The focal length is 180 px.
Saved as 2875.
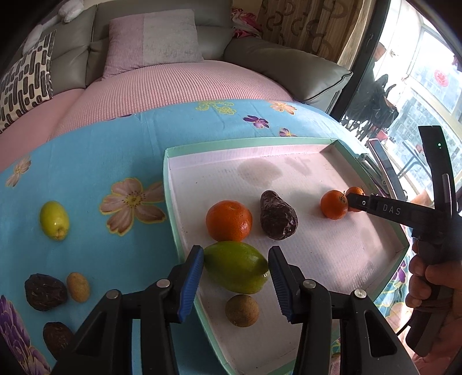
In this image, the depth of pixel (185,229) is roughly 6.2 in.
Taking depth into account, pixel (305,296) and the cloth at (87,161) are 11.1 in apart.
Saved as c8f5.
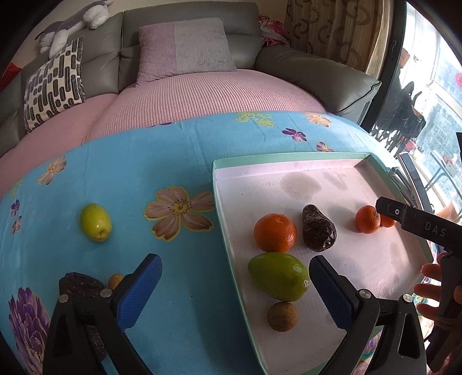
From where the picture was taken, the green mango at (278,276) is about 4.6 in away.
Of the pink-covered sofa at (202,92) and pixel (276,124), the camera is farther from the pink-covered sofa at (202,92).
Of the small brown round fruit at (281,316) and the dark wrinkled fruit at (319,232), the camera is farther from the dark wrinkled fruit.
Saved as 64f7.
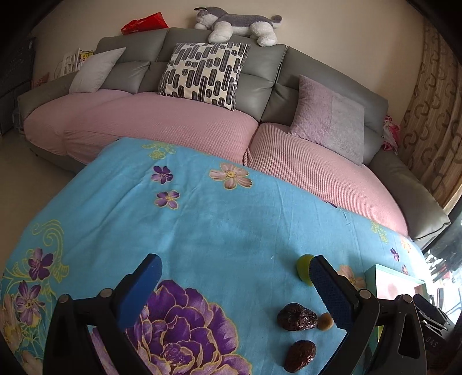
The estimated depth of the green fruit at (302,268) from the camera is 8.9 in.
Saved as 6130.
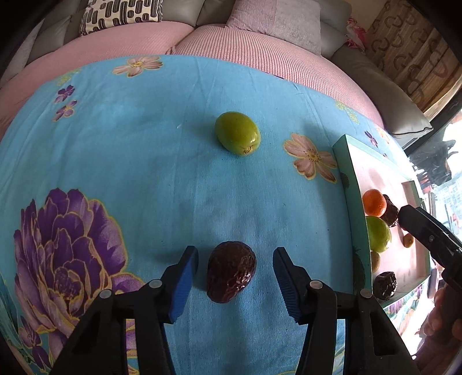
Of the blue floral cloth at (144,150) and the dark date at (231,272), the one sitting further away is the blue floral cloth.
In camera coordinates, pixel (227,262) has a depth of 4.1 in.
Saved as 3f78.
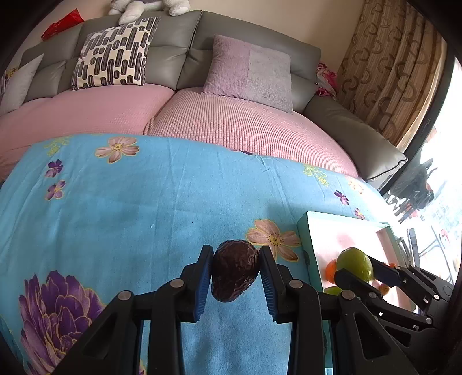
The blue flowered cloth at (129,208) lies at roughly 8.0 in from the camera.
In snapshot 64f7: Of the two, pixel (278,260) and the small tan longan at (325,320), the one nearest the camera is the small tan longan at (325,320).
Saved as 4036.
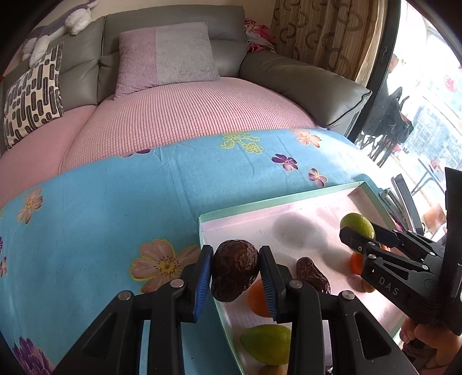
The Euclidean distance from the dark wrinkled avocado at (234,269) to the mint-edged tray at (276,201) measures 4.8 in.
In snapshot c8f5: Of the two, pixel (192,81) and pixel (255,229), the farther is pixel (192,81).
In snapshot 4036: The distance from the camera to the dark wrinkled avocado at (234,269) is 3.9 in.
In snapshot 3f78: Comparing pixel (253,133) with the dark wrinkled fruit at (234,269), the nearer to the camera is the dark wrinkled fruit at (234,269).
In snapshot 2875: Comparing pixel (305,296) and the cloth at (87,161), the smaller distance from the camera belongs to pixel (305,296).
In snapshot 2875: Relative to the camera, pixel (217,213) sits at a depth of 5.5 in.
